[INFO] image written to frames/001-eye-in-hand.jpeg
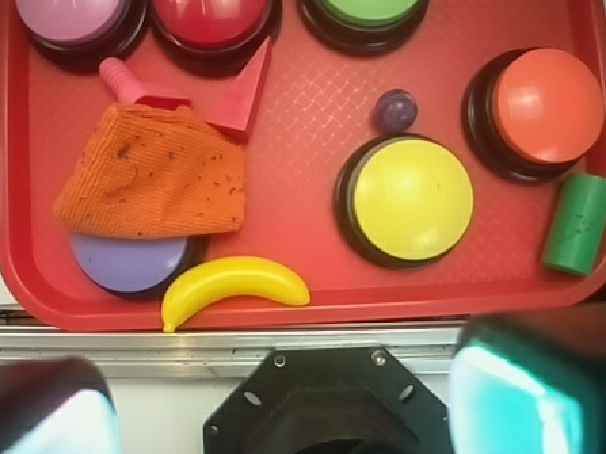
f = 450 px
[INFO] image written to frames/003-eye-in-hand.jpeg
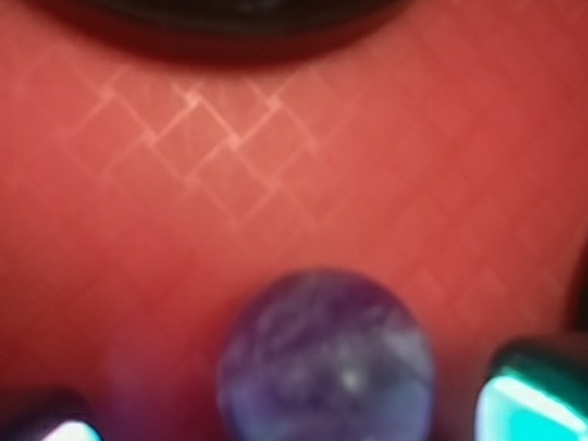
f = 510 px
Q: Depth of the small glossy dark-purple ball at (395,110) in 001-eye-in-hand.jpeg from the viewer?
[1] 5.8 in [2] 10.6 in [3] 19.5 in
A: [2]
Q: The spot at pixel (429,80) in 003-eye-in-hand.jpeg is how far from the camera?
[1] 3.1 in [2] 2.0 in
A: [1]
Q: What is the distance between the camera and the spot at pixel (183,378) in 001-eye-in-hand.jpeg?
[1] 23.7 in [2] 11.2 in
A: [2]
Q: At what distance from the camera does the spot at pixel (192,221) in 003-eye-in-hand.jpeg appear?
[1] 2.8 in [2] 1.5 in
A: [1]
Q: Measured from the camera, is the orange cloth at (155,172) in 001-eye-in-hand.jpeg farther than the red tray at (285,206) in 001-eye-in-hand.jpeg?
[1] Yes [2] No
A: [2]
